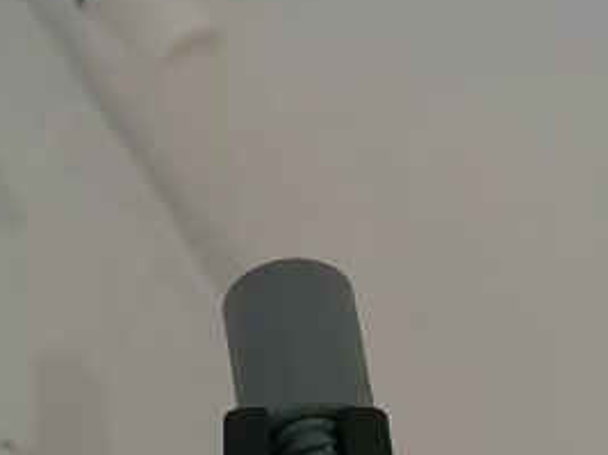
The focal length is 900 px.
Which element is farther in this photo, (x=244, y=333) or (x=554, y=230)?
(x=554, y=230)

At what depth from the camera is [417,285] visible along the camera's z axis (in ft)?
1.260

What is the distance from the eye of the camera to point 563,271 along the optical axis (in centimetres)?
37.9

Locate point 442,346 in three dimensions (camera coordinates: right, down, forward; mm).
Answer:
(58, 51, 377)

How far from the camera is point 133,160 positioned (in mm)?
388

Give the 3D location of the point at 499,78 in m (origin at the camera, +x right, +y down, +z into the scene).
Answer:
(0.085, -0.064, 0.401)

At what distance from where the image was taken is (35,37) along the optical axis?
0.397 metres

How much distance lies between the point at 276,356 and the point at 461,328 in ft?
0.720

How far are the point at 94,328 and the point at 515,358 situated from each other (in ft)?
0.573

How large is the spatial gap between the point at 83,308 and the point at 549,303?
19.1 centimetres

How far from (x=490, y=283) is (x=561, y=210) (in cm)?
4.2

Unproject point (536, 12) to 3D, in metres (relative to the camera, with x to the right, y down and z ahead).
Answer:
(0.101, -0.093, 0.409)

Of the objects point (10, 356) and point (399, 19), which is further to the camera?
point (399, 19)

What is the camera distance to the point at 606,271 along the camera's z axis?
0.375 meters

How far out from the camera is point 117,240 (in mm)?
350

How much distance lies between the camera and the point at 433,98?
15.93 inches

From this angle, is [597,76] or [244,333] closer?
[244,333]

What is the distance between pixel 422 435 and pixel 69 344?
15.1cm

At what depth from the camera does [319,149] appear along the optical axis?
400 millimetres

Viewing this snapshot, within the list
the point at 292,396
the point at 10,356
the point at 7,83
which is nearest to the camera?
the point at 292,396

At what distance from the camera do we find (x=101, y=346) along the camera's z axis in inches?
12.21

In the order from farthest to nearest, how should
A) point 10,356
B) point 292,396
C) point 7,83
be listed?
point 7,83 → point 10,356 → point 292,396

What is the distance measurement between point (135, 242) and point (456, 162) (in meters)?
0.143
